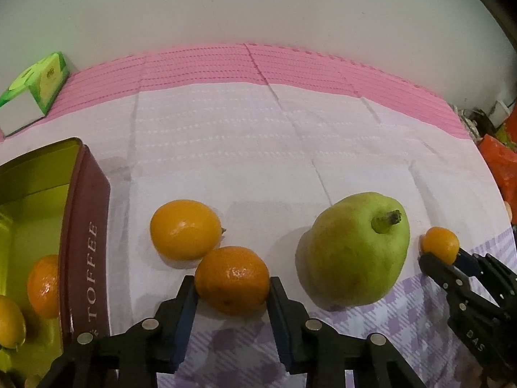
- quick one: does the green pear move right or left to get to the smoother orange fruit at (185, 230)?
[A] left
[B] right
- [A]
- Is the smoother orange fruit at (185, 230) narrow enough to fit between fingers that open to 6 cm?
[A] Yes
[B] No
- [A]
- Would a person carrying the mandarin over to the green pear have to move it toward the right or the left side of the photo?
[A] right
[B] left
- [A]
